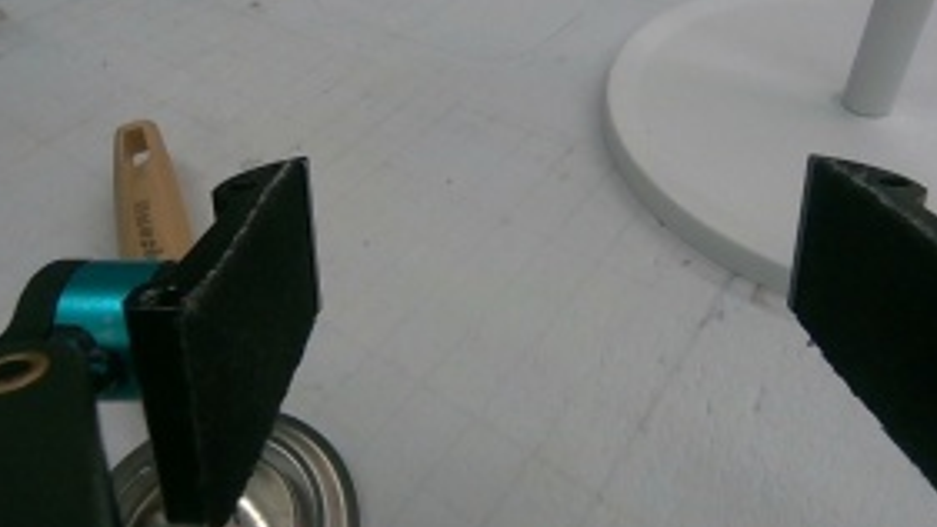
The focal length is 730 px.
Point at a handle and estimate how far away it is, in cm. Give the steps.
Location: (148, 208)
Edges: (116, 193), (179, 187)
Apparent size = sqrt((179 - 116)**2 + (193 - 187)**2) = 63 px
Real size ~ 2.1 cm
Distance from the camera = focal length * real size / apparent size = 730 * 2.1 / 63 = 24.3 cm
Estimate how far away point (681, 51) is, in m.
0.323
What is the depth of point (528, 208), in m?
0.269
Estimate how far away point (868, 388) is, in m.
0.086
